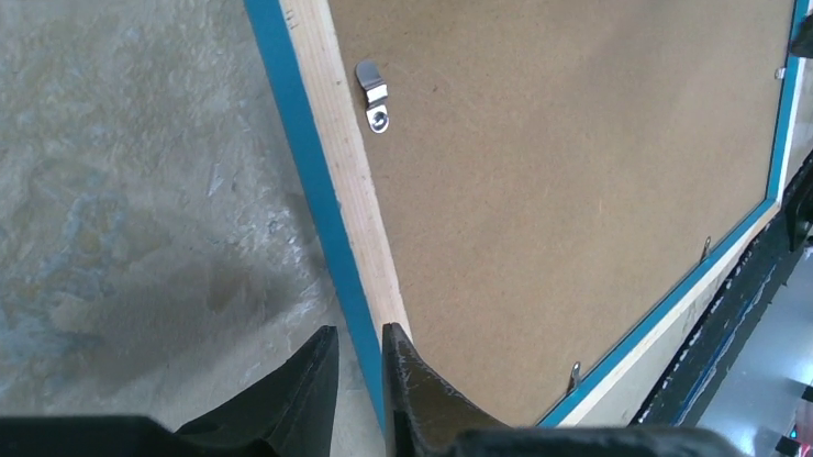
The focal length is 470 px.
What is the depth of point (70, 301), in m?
0.12
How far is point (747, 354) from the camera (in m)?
0.53
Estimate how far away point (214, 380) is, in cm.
15.4
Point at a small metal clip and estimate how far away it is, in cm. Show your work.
Location: (374, 86)
Endpoints: (366, 61), (384, 130)
Apparent size = √((384 − 366)² + (130 − 61)²) = 71 px
True size ≈ 2.3 cm
Distance = focal length × true size ÷ apparent size = 470 × 2.3 ÷ 71 = 15.2 cm
